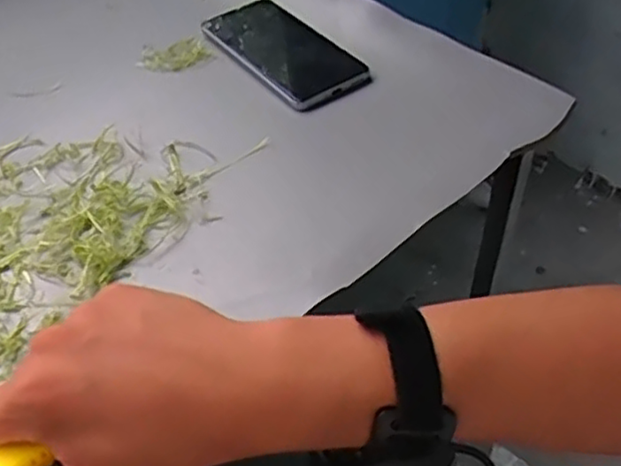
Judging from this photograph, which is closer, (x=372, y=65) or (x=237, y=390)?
(x=237, y=390)

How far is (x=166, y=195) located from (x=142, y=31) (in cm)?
24.9

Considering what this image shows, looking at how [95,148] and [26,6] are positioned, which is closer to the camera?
[95,148]

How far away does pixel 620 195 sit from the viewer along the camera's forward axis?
1.858m

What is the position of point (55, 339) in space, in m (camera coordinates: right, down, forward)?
(-0.107, 0.044, 0.285)

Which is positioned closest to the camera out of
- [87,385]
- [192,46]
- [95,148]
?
[87,385]

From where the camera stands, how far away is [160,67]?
58.8 centimetres

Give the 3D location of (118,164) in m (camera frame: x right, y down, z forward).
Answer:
(-0.139, -0.050, 0.491)

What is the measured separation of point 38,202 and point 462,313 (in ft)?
1.000

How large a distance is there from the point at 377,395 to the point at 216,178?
243 millimetres

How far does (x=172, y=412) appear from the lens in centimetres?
27.5

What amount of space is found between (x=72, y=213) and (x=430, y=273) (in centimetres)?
124.2

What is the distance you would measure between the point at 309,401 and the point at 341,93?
0.318m

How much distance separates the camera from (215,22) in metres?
0.621

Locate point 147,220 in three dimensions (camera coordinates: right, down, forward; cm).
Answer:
(-10.7, -0.8, 44.5)

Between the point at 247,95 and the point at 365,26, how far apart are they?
0.126 m

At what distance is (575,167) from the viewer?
6.172ft

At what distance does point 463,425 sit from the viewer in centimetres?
29.8

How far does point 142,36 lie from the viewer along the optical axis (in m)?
0.625

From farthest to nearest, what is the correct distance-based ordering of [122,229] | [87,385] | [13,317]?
[122,229], [13,317], [87,385]

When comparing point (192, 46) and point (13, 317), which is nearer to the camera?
point (13, 317)

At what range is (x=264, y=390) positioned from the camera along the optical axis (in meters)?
0.279

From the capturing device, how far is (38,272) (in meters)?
0.419
